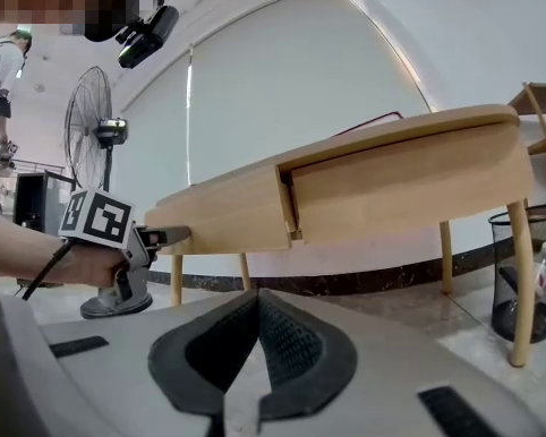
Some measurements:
What depth would a depth sensor at the camera report for the spot at pixel x=231, y=118? Tell me briefly.
I'd say 116.7 cm.
farther from camera: the spot at pixel x=205, y=62 or the spot at pixel x=315, y=265? Tell me briefly.
The spot at pixel x=205, y=62 is farther.
what is distance of the spot at pixel x=181, y=127 to the camera
Tell me briefly.
137.6 cm.
Does the spot at pixel x=376, y=73 appear closer to the camera than the spot at pixel x=109, y=198 in this picture? Write 1 for yes and 0 for no.
0
How far does the spot at pixel x=181, y=127 sit from the spot at pixel x=300, y=161? Tell me briefly.
~166.0 cm
What's the depth to the spot at pixel x=300, y=161? Tell me briefly.
The camera is 23.5 cm from the spot at pixel x=300, y=161.
The spot at pixel x=231, y=118 and the spot at pixel x=205, y=62: distance? Tell me briefly.
About 94.8 cm, straight-line.
